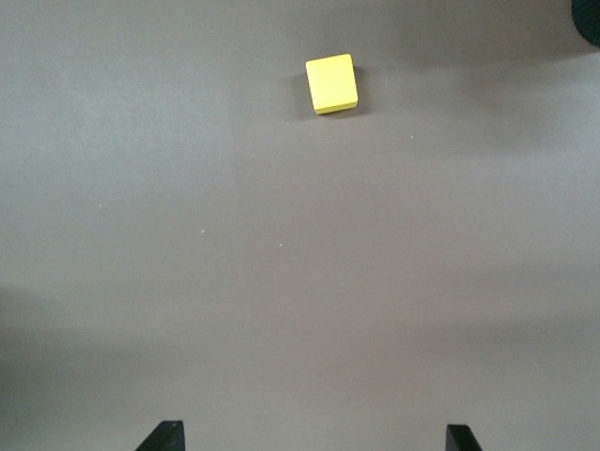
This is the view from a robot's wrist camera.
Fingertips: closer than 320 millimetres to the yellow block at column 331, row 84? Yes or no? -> no
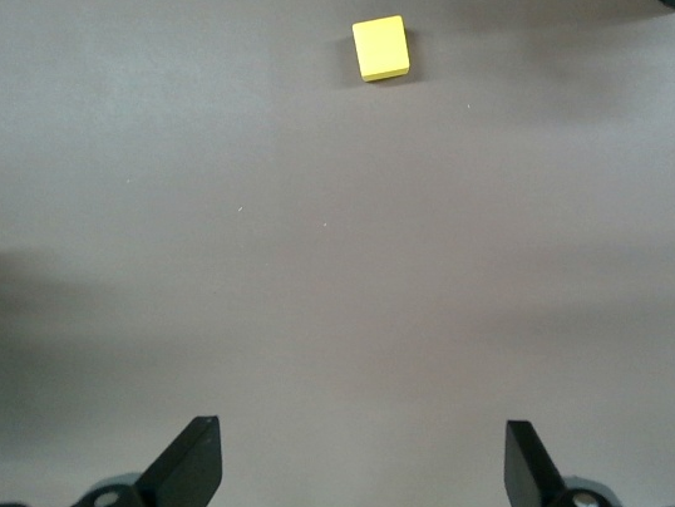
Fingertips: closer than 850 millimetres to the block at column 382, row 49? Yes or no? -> yes
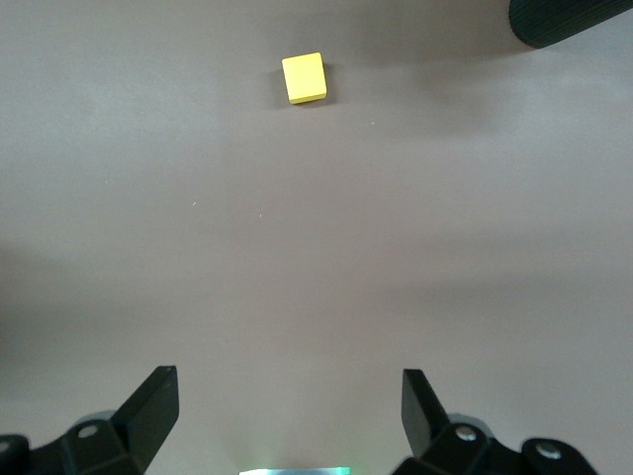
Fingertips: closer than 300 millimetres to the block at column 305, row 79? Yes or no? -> no
